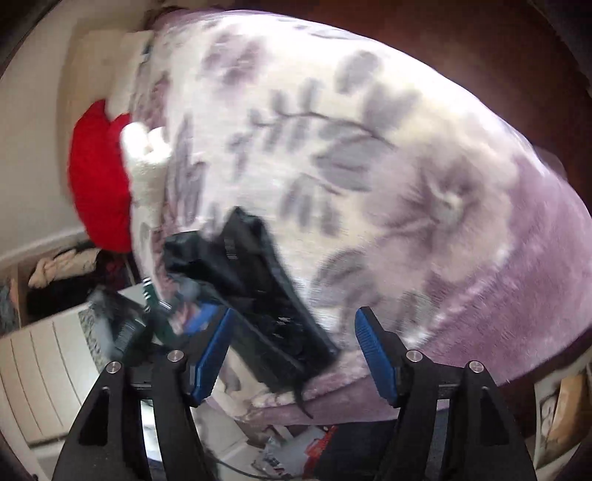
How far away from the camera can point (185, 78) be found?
403mm

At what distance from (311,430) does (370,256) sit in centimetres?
168.4

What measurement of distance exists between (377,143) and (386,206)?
6.5 centimetres

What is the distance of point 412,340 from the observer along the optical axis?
0.215 meters

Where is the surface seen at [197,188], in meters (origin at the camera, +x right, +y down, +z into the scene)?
(-0.203, -0.131, 0.434)

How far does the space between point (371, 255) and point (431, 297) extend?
0.256ft

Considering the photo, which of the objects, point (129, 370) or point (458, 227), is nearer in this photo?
point (129, 370)

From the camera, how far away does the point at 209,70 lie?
33.4 cm

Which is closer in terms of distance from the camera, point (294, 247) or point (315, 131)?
point (315, 131)

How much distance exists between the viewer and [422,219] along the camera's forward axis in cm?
19.0

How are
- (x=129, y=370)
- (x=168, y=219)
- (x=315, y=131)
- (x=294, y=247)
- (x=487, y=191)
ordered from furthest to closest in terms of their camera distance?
(x=168, y=219) > (x=294, y=247) > (x=315, y=131) > (x=487, y=191) > (x=129, y=370)

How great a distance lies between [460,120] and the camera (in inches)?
5.59

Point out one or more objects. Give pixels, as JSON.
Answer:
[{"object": "white radiator", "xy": [40, 370]}, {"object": "red cushion", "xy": [100, 185]}]

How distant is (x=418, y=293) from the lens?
0.204 m

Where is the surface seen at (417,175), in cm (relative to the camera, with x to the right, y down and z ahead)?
(11.4, -7.1, 18.5)

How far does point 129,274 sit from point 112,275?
0.205m

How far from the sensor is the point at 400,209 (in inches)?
8.02

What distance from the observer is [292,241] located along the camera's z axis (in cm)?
30.2
